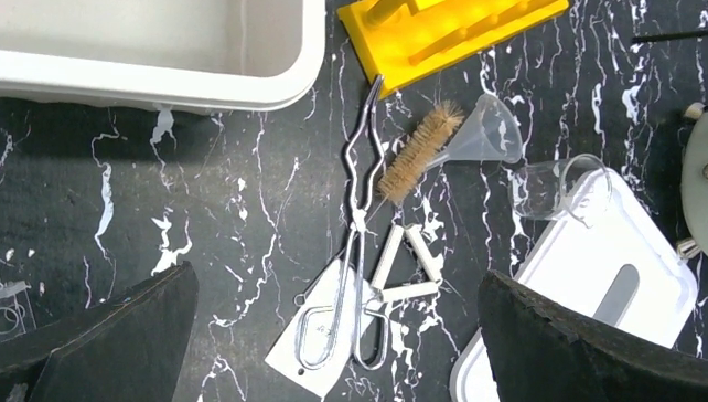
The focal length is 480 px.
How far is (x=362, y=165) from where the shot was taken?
39.5 centimetres

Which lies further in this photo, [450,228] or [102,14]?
[450,228]

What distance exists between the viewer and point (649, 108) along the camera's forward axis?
54.3cm

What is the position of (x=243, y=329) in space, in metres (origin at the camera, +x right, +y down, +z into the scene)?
(-0.083, 0.096, 0.350)

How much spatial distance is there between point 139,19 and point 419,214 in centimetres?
26.1

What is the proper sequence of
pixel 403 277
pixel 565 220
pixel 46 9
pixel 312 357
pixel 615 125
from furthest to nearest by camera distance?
pixel 615 125
pixel 565 220
pixel 403 277
pixel 312 357
pixel 46 9

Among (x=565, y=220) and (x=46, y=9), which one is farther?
(x=565, y=220)

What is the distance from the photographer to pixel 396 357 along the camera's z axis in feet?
1.317

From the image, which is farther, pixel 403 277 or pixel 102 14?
pixel 403 277

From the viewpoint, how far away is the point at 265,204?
1.183 feet

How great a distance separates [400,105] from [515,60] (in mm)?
138

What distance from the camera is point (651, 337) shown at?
0.508m

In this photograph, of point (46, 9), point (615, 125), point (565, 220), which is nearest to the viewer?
point (46, 9)

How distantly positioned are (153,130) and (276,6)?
134mm

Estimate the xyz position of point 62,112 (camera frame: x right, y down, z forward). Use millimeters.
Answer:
(-191, -58, 307)

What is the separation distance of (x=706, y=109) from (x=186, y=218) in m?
0.540

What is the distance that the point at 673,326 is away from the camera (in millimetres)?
523

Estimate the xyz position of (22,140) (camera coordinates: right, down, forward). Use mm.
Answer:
(-212, -38, 297)

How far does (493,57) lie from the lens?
45.6 cm

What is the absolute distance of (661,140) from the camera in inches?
21.67

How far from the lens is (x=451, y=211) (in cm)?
43.0

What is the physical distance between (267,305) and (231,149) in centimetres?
12.0

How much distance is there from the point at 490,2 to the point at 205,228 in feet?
0.946
